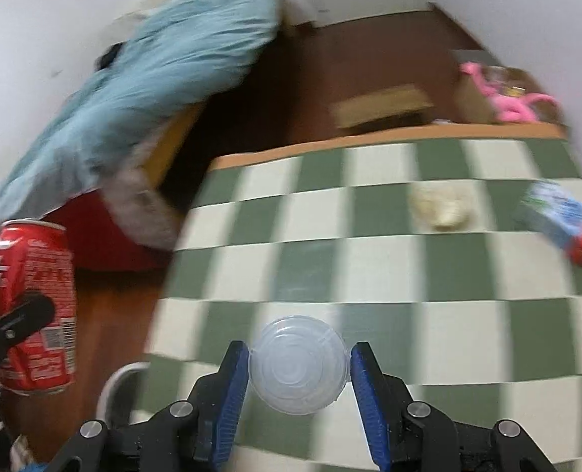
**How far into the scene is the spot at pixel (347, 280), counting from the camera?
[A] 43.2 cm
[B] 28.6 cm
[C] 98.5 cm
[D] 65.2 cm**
[B]

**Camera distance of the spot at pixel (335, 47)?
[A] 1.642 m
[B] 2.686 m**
[A]

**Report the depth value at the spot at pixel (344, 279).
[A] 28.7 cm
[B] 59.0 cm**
[A]

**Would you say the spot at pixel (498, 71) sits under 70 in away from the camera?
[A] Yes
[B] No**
[A]

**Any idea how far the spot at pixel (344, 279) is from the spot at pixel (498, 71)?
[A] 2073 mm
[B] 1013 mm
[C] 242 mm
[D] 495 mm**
[B]

